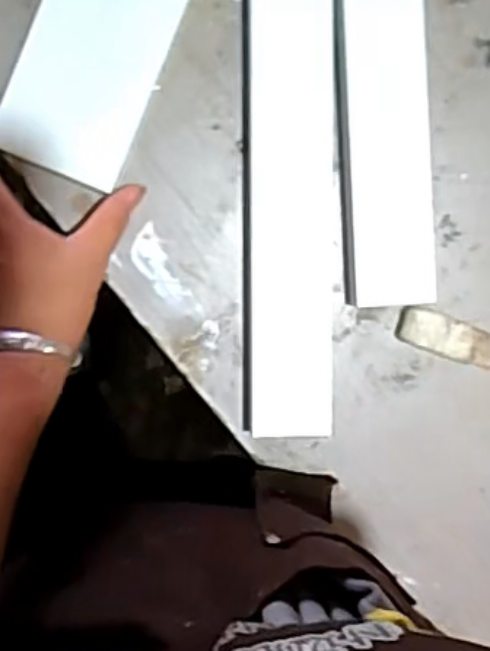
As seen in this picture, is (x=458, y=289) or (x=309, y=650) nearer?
(x=309, y=650)

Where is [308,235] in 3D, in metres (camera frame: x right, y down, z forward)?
(0.038, -0.055, 0.495)

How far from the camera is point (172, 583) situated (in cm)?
44.1

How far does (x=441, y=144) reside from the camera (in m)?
0.52

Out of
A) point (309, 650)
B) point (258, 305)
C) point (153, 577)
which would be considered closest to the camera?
point (309, 650)

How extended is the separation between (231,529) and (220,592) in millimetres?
49

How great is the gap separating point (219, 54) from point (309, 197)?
10.3 centimetres

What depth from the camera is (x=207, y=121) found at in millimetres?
493

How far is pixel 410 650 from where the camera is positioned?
0.29 meters

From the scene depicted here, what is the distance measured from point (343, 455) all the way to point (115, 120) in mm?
251

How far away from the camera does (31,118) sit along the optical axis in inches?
18.19

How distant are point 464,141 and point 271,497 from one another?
0.818 ft

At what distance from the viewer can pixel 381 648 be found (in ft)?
0.95

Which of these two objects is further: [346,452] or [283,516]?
[346,452]

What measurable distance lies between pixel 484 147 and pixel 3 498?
353 mm

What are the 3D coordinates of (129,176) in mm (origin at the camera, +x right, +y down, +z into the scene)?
(-70, -90, 486)

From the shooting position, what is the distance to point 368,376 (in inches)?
20.68

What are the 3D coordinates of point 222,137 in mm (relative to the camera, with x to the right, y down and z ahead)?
(-14, -115, 495)

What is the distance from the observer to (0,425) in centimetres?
40.6

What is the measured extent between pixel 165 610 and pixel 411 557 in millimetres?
188

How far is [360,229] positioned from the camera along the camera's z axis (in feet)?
1.63

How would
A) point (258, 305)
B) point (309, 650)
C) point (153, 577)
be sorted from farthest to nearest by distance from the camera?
point (258, 305)
point (153, 577)
point (309, 650)
